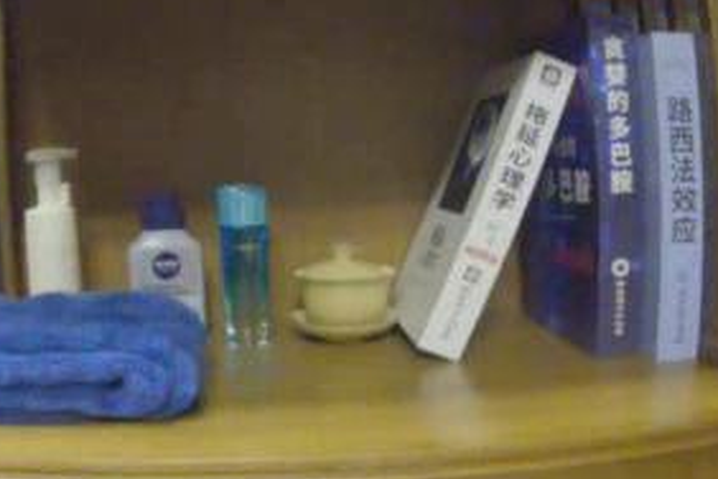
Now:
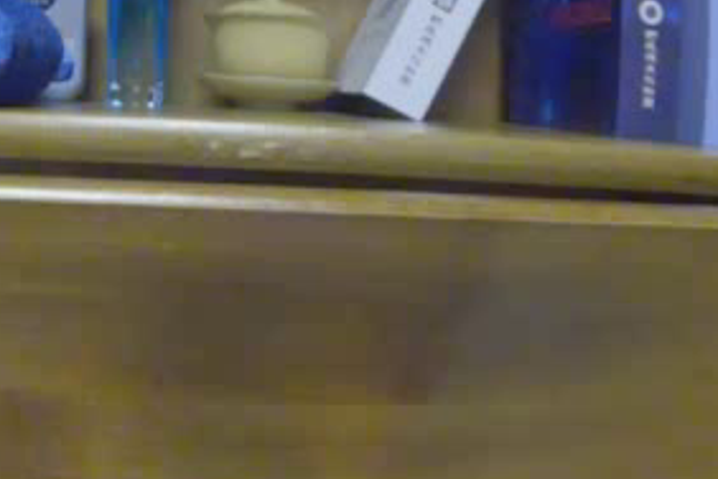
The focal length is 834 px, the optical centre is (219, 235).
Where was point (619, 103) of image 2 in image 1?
[598, 333]
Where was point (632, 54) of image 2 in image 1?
[607, 298]
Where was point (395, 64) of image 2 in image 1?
[439, 324]
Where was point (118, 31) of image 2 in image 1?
[228, 288]
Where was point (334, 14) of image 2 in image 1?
[389, 259]
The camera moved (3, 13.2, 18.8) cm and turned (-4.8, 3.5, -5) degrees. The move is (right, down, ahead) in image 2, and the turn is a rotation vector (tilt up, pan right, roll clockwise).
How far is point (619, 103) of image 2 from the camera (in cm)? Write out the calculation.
Same point in image 1: (598, 333)
Lens distortion: too large to triangulate
Estimated depth ~ 37.9 cm
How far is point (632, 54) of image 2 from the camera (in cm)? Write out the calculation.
Same point in image 1: (607, 298)
Lens distortion: too large to triangulate
Estimated depth ~ 37.3 cm
